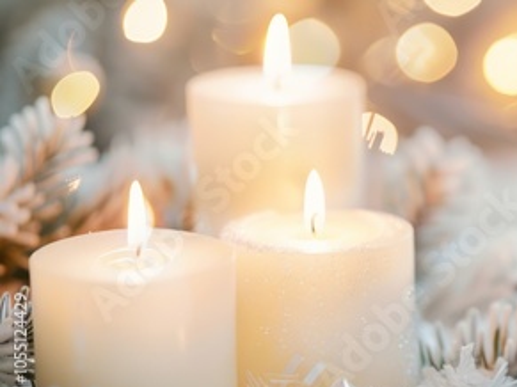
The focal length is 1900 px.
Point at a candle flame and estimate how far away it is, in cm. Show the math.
Location: (278, 52)
Edges: (276, 87), (279, 15)
Size in the image = sqrt((279 - 276)**2 + (87 - 15)**2) = 72 px
Real size ~ 3.0 cm
Distance from the camera = focal length * real size / size in the image = 1900 * 3.0 / 72 = 79.2 cm
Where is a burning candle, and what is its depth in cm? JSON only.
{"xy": [141, 325], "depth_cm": 62.9}
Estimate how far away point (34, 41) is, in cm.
97.9
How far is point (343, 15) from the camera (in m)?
1.14
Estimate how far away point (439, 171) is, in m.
0.83
